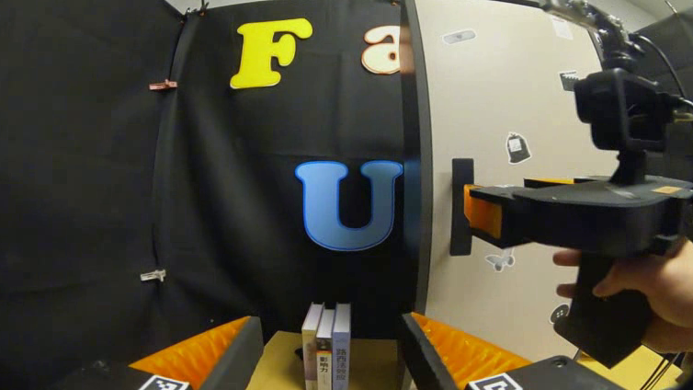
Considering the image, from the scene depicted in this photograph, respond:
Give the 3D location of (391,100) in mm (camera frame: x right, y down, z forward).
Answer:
(149, -339, 886)

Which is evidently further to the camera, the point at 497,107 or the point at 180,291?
the point at 180,291

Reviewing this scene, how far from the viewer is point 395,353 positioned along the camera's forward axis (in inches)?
30.64

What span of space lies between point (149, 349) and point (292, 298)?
0.560 m

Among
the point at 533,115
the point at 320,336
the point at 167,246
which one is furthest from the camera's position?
the point at 167,246

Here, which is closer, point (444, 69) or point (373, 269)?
point (444, 69)

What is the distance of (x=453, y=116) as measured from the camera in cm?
38.8

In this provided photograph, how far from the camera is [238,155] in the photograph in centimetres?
88.8

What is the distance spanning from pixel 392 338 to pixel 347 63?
1.067 meters

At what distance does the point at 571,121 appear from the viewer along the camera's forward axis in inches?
13.89

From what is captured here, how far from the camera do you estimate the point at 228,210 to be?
0.871 m

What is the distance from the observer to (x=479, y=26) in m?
0.372

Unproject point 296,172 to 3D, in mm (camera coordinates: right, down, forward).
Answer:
(-153, -78, 886)

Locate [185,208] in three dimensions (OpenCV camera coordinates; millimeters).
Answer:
(-537, 57, 878)

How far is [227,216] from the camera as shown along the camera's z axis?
34.34 inches

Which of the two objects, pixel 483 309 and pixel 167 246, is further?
pixel 167 246

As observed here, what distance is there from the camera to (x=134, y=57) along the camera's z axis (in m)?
0.645

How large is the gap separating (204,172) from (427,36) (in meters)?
0.785

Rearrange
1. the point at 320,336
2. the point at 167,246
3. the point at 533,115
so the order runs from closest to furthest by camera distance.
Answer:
the point at 533,115 < the point at 320,336 < the point at 167,246

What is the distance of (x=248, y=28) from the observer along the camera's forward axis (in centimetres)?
87.4

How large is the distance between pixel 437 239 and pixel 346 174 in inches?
20.36

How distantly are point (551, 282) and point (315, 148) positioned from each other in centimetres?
74.5

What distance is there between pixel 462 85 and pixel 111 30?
926mm
